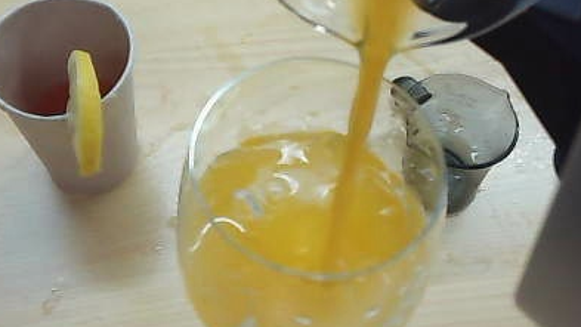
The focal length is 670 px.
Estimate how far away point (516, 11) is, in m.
0.142
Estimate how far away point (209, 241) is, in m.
0.184
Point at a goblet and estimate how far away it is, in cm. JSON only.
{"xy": [308, 224], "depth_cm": 19.3}
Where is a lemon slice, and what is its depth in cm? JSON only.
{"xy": [86, 111], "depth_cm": 27.0}
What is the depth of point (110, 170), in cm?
36.2
